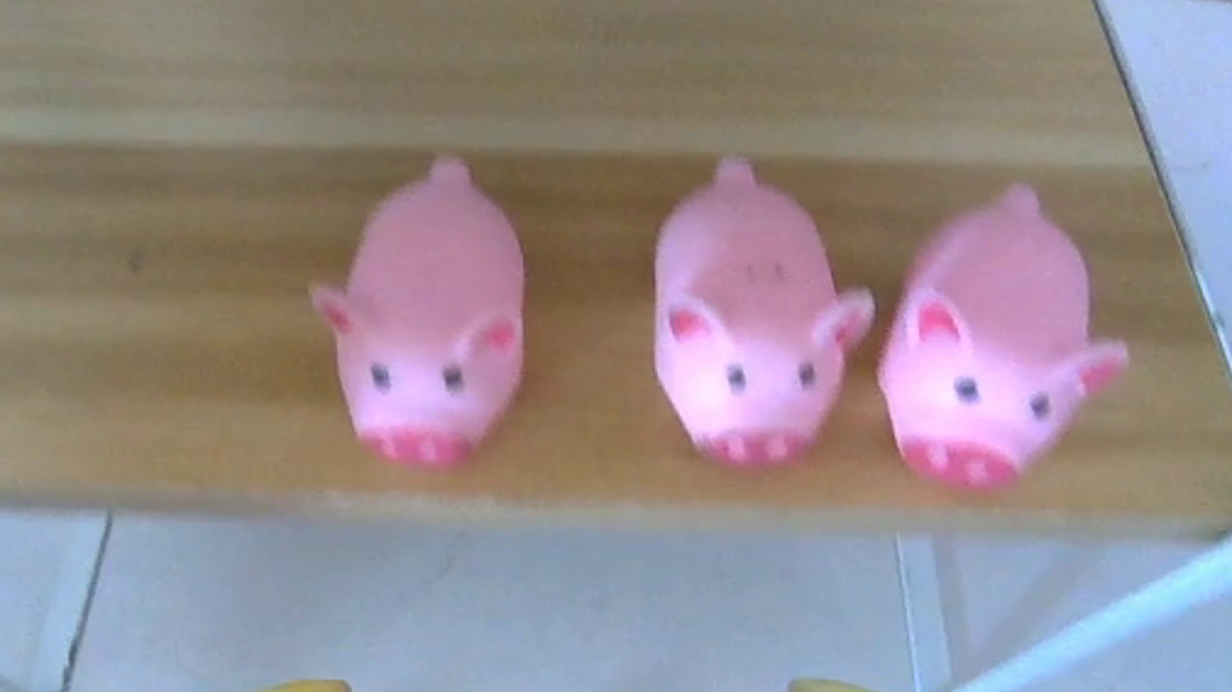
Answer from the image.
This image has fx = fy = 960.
If this photo were flipped left to right, would the pink pig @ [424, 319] appear to the left or right of the pink rounded toy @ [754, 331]?
Right
Assuming grippers parked at each side edge of the image and the closer one picks things up, will the right gripper pick up the pink pig?
No
